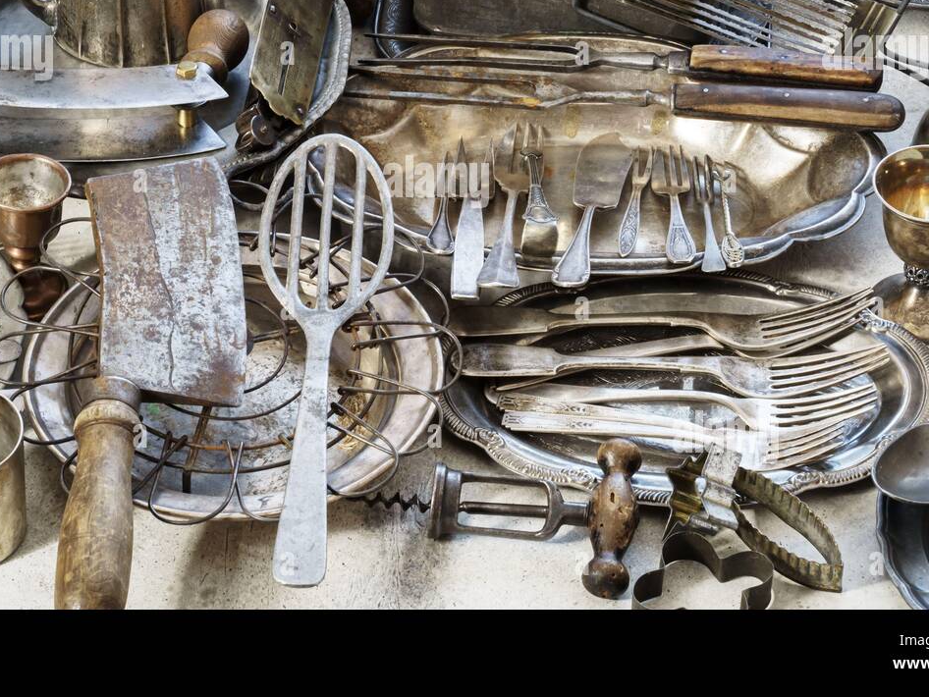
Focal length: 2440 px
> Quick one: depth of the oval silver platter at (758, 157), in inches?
About 52.6 in.
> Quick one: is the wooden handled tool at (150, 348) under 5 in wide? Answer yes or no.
Yes.
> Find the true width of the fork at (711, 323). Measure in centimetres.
About 2.1 cm.
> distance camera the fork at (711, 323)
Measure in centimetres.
About 123.4 cm.
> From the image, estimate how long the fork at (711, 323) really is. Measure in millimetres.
About 213 mm.
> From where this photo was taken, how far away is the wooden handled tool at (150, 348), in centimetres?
About 112.5 cm.
